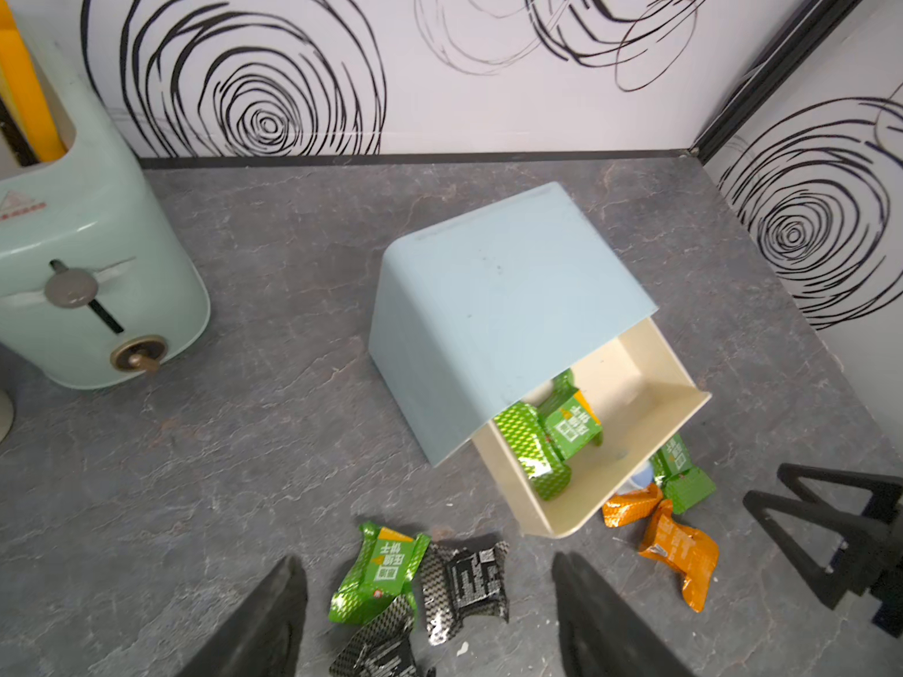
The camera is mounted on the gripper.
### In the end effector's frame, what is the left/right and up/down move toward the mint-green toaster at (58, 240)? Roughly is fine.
21 cm left / 4 cm up

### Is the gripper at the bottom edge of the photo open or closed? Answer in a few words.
It is open.

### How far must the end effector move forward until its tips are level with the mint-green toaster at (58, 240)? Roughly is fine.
16 cm

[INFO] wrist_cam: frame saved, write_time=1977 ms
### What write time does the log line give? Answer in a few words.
1977 ms

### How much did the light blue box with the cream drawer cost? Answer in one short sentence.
I can't tell its price from the photo.

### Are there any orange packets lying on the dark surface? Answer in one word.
Yes

